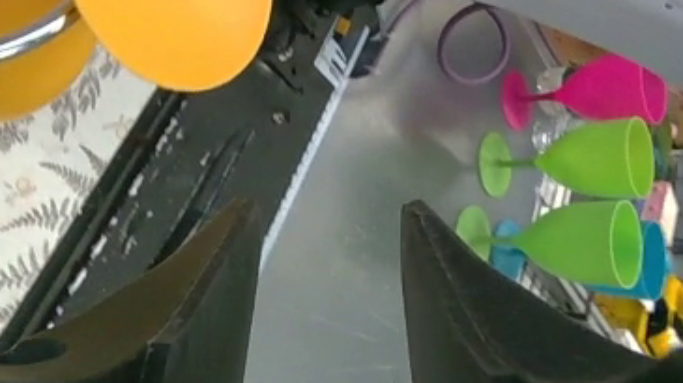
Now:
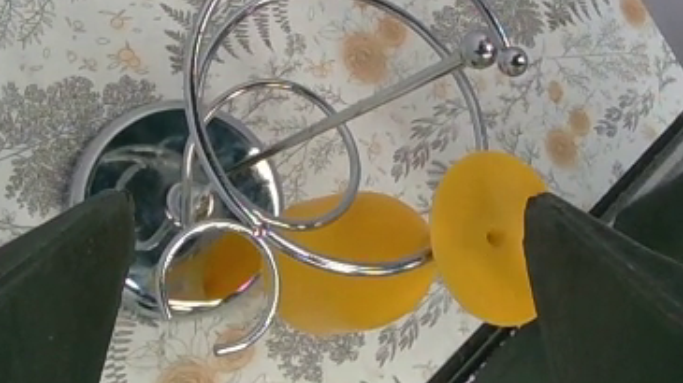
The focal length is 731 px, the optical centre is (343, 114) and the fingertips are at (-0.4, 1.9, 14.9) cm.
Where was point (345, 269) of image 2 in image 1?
out of view
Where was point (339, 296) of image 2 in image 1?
out of view
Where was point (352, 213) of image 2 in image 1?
out of view
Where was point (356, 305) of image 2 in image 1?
out of view
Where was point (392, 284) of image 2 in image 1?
[39, 57]
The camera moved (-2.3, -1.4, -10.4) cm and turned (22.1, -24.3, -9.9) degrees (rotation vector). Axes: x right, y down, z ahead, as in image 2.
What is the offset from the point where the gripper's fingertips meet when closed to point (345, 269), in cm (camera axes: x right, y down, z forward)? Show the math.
Match in image 1: out of view, so can't triangulate
Depth ≈ 28.0 cm
Right of the camera = (x - centre x) * depth / focal length = (345 - 343) * 28.0 / 731 = 0.1 cm
Down from the camera = (y - centre y) * depth / focal length = (269 - 114) * 28.0 / 731 = 5.9 cm
Offset = (right, down, depth) - fingertips = (0.1, 5.9, 28.0) - (-0.4, 1.9, 14.9) = (0.5, 4.0, 13.1) cm
Between the fingers? no
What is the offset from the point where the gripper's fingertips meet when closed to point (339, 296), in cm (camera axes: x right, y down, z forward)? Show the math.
Match in image 1: out of view, so can't triangulate
Depth ≈ 39.4 cm
Right of the camera = (x - centre x) * depth / focal length = (339 - 343) * 39.4 / 731 = -0.2 cm
Down from the camera = (y - centre y) * depth / focal length = (296 - 114) * 39.4 / 731 = 9.8 cm
Offset = (right, down, depth) - fingertips = (-0.2, 9.8, 39.4) - (-0.4, 1.9, 14.9) = (0.2, 7.9, 24.5) cm
Between the fingers? no
